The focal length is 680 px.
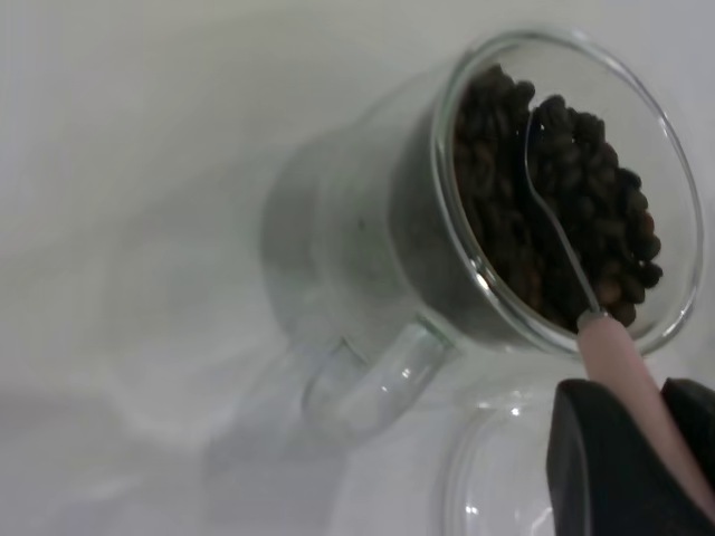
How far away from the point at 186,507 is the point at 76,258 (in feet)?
0.241

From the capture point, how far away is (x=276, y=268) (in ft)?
0.703

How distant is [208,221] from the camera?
0.683ft

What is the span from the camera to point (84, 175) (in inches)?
7.63

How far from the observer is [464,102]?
0.171m

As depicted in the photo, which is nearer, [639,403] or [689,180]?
[639,403]

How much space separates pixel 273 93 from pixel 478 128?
0.086m

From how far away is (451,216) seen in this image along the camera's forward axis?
6.20 inches

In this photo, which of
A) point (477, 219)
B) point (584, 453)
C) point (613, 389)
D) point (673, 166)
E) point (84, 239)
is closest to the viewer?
point (584, 453)

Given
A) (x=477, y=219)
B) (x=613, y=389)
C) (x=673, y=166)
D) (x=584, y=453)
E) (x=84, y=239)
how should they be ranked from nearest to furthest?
(x=584, y=453)
(x=613, y=389)
(x=477, y=219)
(x=84, y=239)
(x=673, y=166)

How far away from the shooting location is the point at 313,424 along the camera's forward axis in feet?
0.678

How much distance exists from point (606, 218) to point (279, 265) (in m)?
0.097

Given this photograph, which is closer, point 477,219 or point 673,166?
point 477,219

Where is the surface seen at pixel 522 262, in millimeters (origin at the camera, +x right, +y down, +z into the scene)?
(38, -3, 166)

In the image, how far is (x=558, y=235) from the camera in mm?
169

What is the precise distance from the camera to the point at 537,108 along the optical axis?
0.610 ft

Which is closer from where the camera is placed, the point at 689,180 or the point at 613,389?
the point at 613,389

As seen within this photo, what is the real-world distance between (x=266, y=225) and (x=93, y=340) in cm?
6.2

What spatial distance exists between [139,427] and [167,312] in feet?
0.106

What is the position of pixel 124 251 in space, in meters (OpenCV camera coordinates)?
(-0.068, -0.007, 0.194)

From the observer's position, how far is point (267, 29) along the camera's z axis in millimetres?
236

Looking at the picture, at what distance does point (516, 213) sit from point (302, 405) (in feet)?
0.285

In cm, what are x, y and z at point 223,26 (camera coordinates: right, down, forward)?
(-4.7, -8.3, 22.9)
